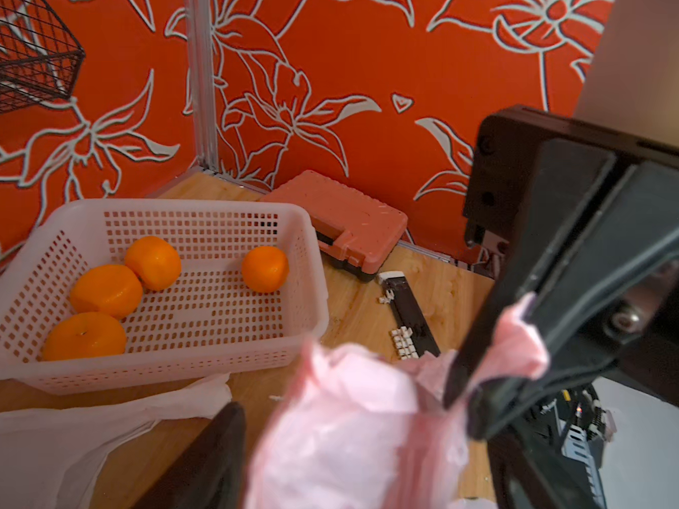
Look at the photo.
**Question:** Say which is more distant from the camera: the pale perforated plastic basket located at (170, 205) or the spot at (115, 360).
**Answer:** The pale perforated plastic basket located at (170, 205) is deeper.

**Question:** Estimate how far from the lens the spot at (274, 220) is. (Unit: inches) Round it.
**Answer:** 24 in from the camera.

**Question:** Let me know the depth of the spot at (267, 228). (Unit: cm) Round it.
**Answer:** Roughly 60 cm from the viewpoint.

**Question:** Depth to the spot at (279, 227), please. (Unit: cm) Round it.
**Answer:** Maybe 60 cm.

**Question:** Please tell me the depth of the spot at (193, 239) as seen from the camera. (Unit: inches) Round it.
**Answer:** It's roughly 23 in from the lens.

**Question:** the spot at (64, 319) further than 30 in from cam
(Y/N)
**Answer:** N

